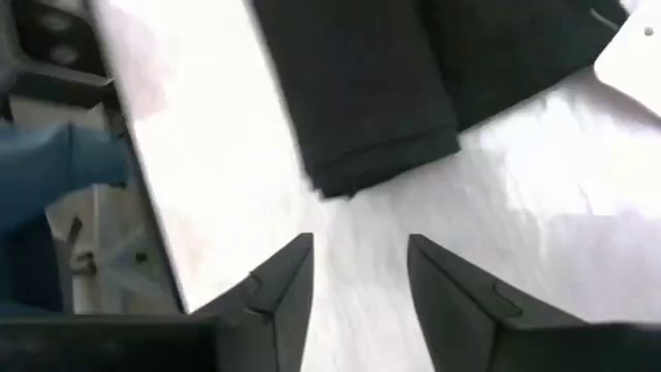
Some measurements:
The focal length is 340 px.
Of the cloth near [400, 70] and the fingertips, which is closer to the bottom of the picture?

the fingertips

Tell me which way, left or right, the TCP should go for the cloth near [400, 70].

right

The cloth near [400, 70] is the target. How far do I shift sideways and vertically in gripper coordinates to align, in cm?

right 1.6, up 5.3

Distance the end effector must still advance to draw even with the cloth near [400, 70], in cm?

3.8

